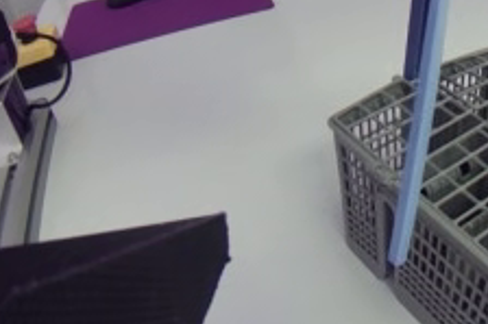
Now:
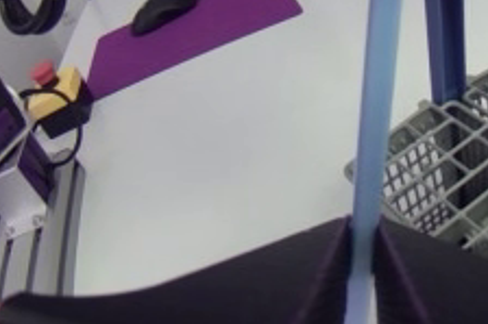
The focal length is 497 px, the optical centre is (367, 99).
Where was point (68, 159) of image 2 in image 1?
[46, 107]
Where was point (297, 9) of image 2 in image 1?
[269, 3]
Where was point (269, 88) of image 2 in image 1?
[240, 67]
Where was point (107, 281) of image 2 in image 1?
[76, 220]
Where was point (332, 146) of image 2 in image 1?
[297, 123]
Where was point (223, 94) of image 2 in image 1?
[196, 68]
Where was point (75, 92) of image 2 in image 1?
[53, 48]
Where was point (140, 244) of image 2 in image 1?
[111, 190]
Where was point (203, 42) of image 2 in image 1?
[178, 21]
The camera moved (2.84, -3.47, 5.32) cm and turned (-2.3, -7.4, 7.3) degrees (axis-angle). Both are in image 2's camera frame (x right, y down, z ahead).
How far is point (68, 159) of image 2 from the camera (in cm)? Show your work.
In image 1: (46, 107)
Lens distortion: too large to triangulate
Depth ≈ 46.1 cm
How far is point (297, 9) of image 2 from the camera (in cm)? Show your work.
In image 1: (269, 3)
Lens distortion: small
Without the rotation = (269, 3) rotated by (2.3, 7.4, -7.3) degrees = (321, -7)
Parallax in x = 321 - 297 = 24 px
Pixels from centre = 321 - 367 = -46 px
Depth = (focal length · move right - pixels from centre · move ahead) / parallax = (497 · 2.84 - (-46) · 5.32) / 24 = (1411.48 - (-244.72)) / 24 = 1656.2 / 24 = 69.0 cm
